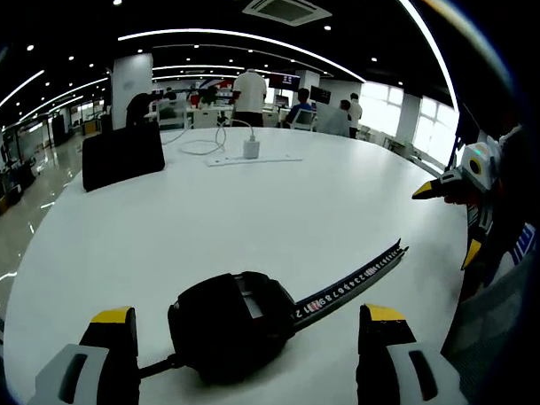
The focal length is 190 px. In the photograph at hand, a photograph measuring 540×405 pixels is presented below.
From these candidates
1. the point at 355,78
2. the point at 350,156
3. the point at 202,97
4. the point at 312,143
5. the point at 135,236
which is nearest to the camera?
the point at 135,236

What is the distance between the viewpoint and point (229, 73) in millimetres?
5378

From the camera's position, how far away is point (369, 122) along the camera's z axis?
16.613ft

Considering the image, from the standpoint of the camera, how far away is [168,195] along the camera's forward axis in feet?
1.048

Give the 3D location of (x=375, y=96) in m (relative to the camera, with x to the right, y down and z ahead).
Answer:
(3.355, -3.396, 4.576)

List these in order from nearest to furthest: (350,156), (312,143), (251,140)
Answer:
(251,140) → (350,156) → (312,143)

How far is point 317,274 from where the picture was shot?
0.212 m

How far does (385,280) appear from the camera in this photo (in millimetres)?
208

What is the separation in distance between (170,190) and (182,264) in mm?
196

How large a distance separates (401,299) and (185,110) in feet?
10.364

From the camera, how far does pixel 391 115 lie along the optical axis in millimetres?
4282

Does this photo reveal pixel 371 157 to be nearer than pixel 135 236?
No

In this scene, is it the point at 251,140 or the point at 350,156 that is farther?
the point at 350,156

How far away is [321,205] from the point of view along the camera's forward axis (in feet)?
1.181

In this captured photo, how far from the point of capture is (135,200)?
0.956 ft

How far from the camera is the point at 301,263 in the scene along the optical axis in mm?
224

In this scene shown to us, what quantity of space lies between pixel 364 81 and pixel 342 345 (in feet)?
22.500

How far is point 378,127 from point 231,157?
593.3 cm

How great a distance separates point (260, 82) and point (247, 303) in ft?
11.026

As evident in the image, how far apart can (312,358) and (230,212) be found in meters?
0.238

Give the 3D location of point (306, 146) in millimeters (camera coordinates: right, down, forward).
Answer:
(162, -248, 803)

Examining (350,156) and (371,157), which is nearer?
(350,156)

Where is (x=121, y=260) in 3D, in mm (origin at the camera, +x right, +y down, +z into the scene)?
(-188, 71, 176)
